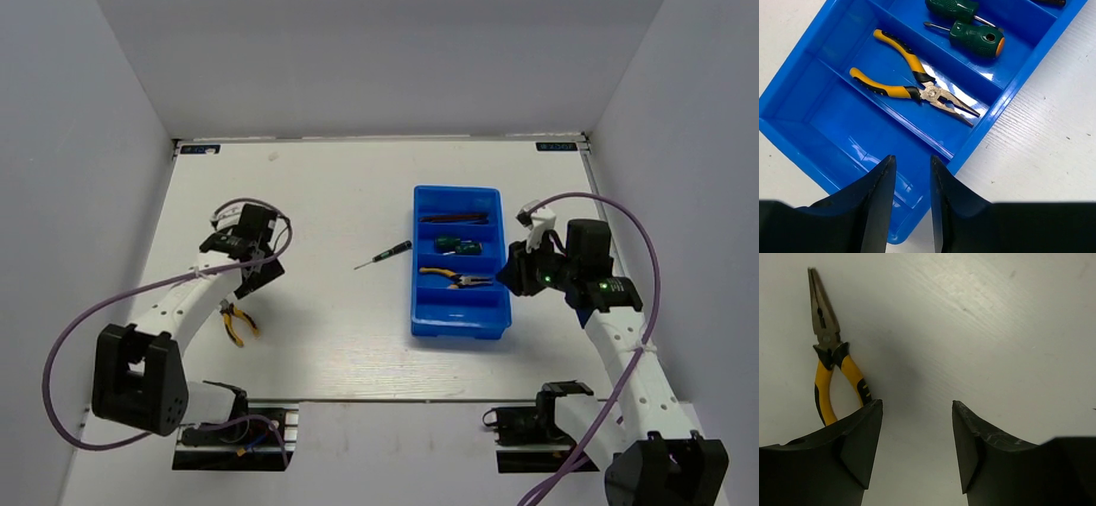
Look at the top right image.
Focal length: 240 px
For this image, is the camera closer to the blue tray at (819, 122) or not, when compared with pixel (970, 193)?
A: Yes B: No
-> B
Estimate depth: pixel (952, 141).
A: 47.6 centimeters B: 28.2 centimeters
-> B
From the camera, how far is pixel (954, 13)?
A: 15.2 centimeters B: 26.8 centimeters C: 8.6 centimeters
-> B
Determine whether pixel (1012, 81) is located at a distance greater than 40 centimeters from the camera.
A: Yes B: No
-> B
How far is the blue tray at (819, 122) away from pixel (954, 13)?
A: 21.3 centimeters B: 57.9 centimeters C: 95.4 centimeters D: 35.1 centimeters
-> A
how far apart pixel (844, 40) and pixel (1012, 81)
A: 18.5 centimeters B: 1.8 centimeters C: 8.4 centimeters D: 3.8 centimeters
-> A
Between pixel (1024, 179) and pixel (970, 193), how far is it?
A: 20.6 centimeters B: 31.7 centimeters
-> A
I need to know: is pixel (904, 168) over 12 centimeters from the camera?
A: Yes B: No
-> A
